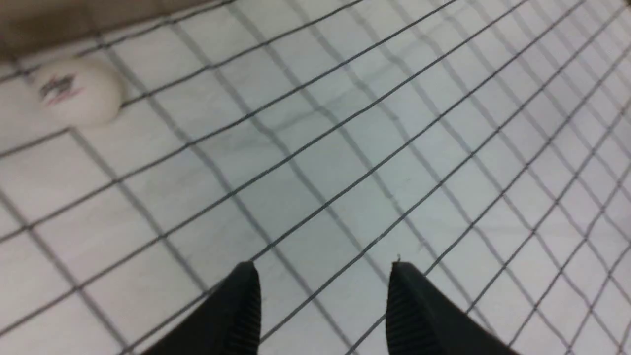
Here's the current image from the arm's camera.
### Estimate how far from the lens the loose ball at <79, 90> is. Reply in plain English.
Depth: 0.217 meters.

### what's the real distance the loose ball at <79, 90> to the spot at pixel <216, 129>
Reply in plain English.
Roughly 0.082 meters in a straight line.

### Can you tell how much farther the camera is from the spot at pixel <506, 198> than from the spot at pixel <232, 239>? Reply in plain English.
0.117 meters.

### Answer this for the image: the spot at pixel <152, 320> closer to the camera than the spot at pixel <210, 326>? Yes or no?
no

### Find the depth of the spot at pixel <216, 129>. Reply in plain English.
Depth: 0.280 meters.

